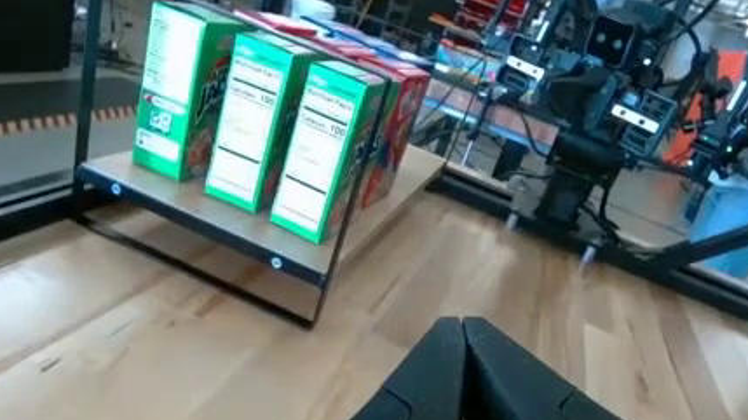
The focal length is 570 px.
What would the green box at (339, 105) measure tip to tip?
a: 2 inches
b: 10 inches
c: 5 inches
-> c
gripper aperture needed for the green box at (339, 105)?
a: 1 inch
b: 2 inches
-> b
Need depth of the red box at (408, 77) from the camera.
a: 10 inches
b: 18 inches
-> b
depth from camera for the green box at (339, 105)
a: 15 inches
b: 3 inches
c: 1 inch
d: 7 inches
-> a
